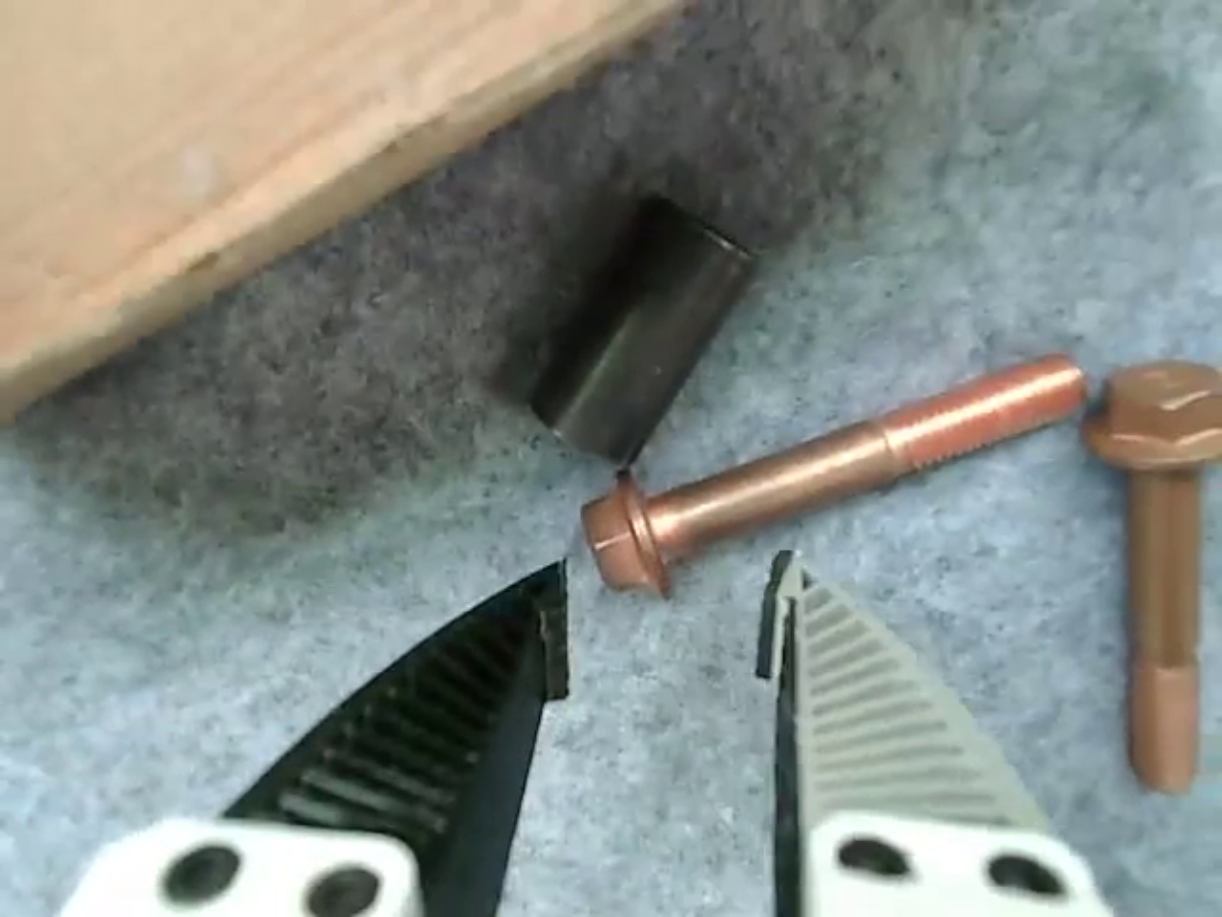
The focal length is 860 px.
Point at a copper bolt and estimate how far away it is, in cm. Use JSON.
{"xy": [638, 533], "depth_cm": 12.2}
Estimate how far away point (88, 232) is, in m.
0.121
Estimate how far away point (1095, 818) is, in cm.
15.2
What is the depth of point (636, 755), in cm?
15.0
